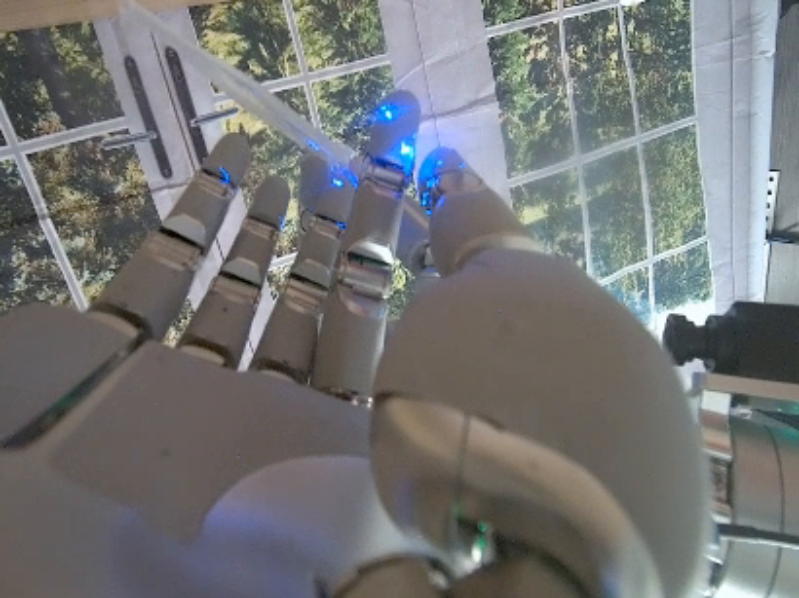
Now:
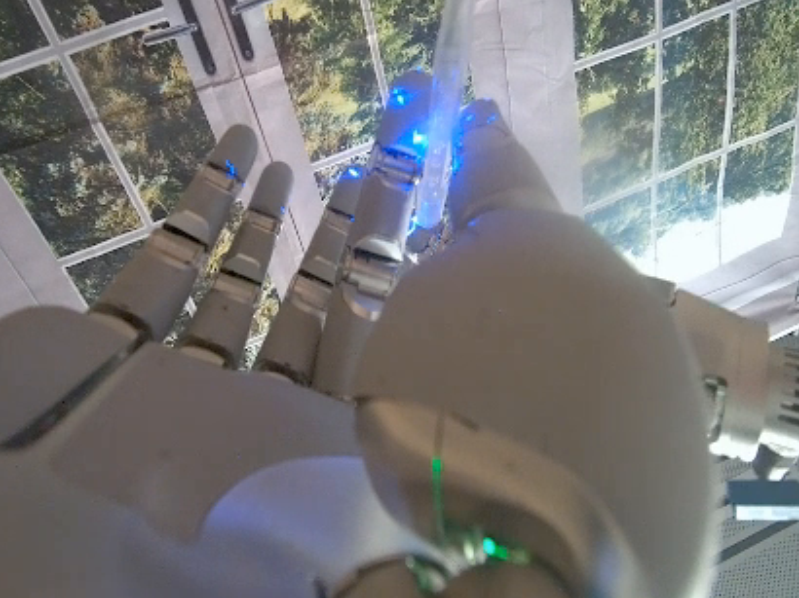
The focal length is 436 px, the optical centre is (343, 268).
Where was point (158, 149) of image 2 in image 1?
[107, 245]
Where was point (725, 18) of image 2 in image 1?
[633, 149]
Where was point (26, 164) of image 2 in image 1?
out of view
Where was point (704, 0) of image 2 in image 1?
[613, 134]
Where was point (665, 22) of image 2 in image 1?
[583, 150]
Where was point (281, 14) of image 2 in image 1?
[238, 128]
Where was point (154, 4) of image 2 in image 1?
[117, 114]
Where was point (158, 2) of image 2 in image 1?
[121, 113]
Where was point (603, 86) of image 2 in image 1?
[535, 201]
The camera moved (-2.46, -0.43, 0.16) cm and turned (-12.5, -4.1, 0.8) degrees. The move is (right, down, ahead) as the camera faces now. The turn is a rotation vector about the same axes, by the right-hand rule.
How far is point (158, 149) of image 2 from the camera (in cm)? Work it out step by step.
Match in image 1: (107, 245)
Lens distortion: small, but non-square pixels can throw off triangulation
Estimated depth ≈ 51.1 cm
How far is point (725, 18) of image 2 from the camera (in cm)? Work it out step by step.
Match in image 1: (633, 149)
Lens distortion: small, but non-square pixels can throw off triangulation
Estimated depth ≈ 61.8 cm
